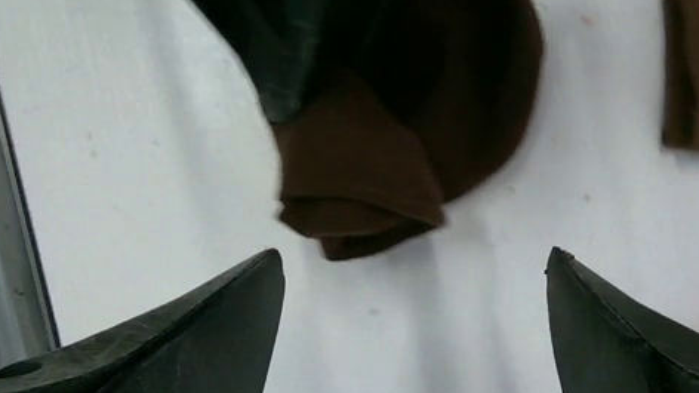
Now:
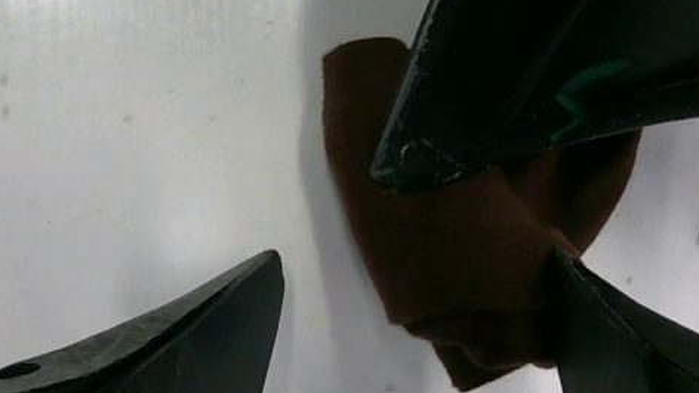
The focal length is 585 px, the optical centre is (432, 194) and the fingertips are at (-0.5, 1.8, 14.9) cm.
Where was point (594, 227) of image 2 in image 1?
[513, 135]
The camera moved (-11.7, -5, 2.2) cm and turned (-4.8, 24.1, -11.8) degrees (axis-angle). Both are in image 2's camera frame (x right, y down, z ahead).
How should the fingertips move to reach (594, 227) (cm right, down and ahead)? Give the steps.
In image 1: (513, 135)
Lens distortion: small
Corrected for the turn = (513, 135) rotated by (4.8, -24.1, 11.8) degrees = (279, 75)
Parallax in x = 279 − 594 = -315 px
Pixels from centre = 279 − 432 = -153 px
Depth = (focal length × move right − pixels from centre × move ahead) / parallax = (585 × (-11.7) − (-153) × 2.2) / (-315) = (-6844.5 − (-336.6)) / (-315) = -6507.9 / (-315) = 20.7 cm
Right of the camera = (x − centre x) × depth / focal length = (594 − 432) × 20.7 / 585 = 5.7 cm
Down from the camera = (y − centre y) × depth / focal length = (227 − 194) × 20.7 / 585 = 1.2 cm
Offset = (right, down, depth) − fingertips = (5.7, 1.2, 20.7) − (-0.5, 1.8, 14.9) = (6.2, -0.6, 5.8) cm
Between the fingers? no
